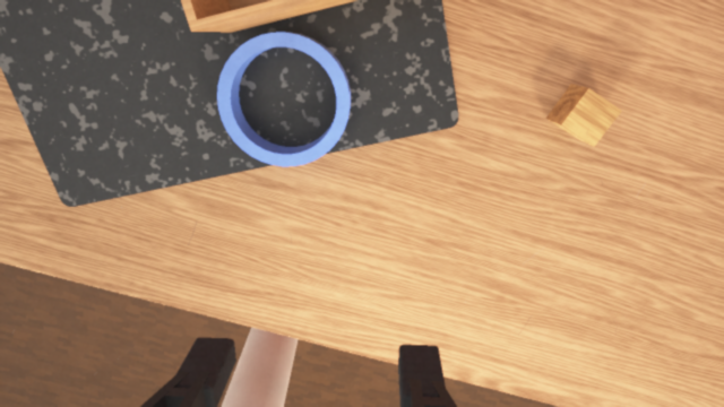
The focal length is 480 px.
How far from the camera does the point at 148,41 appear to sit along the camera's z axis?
0.351m

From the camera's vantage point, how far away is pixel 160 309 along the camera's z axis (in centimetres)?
112.6

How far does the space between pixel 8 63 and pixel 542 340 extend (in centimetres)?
49.5

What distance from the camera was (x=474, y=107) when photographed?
369 millimetres

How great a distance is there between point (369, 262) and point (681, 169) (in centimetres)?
26.5

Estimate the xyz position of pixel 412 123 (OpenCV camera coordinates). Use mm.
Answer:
(39, -62, 370)

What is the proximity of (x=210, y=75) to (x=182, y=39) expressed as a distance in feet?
0.103

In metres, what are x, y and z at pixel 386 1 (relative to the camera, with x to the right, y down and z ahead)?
(0.017, -0.144, 0.341)

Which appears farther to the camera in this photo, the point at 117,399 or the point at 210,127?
the point at 117,399

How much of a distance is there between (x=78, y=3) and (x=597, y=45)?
379mm

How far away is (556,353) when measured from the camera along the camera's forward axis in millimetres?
445

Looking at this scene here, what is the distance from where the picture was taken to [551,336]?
0.438m

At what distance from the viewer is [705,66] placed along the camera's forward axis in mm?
358

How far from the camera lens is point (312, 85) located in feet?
1.184

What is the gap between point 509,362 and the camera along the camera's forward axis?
44.8cm

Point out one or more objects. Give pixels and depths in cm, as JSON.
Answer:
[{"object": "cube", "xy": [584, 114], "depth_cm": 34.0}]

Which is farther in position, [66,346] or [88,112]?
[66,346]

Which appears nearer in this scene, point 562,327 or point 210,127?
point 210,127
